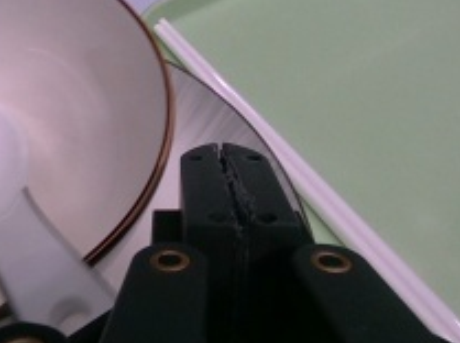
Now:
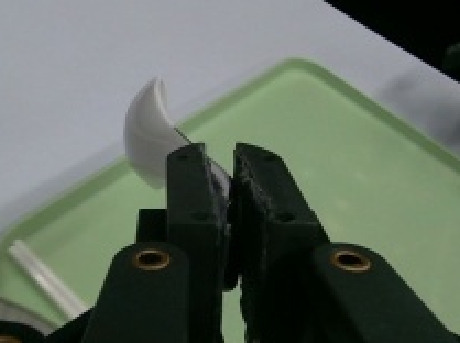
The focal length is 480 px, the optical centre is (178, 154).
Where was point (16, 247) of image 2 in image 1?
[162, 26]
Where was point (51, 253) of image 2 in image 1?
[199, 39]
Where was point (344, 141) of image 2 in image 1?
out of view
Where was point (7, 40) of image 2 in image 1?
out of view
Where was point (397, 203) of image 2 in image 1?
out of view
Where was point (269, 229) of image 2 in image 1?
on the gripper
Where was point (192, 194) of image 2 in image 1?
on the gripper
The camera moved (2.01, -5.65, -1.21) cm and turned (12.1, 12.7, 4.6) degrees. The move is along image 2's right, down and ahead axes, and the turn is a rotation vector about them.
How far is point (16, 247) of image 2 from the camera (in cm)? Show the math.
Same point in image 1: (162, 26)
Lens distortion: small
Without the rotation = (162, 26) rotated by (-12.1, -12.7, -4.6) degrees = (49, 134)
Shift in y = 134 - 247 = -113 px
Pixels from centre = 134 - 154 = -20 px
Depth = (focal length * move down - pixels from centre * move ahead) / shift = (480 * (-5.65) - (-20) * (-1.21)) / (-113) = (-2712 - 24.2) / (-113) = -2736.2 / (-113) = 24.2 cm
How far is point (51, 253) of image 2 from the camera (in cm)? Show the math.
Same point in image 1: (199, 39)
Lens distortion: small
Without the rotation = (199, 39) rotated by (-12.1, -12.7, -4.6) degrees = (87, 145)
Shift in y = 145 - 253 = -108 px
Pixels from centre = 145 - 154 = -9 px
Depth = (focal length * move down - pixels from centre * move ahead) / shift = (480 * (-5.65) - (-9) * (-1.21)) / (-108) = (-2712 - 10.89) / (-108) = -2722.89 / (-108) = 25.2 cm
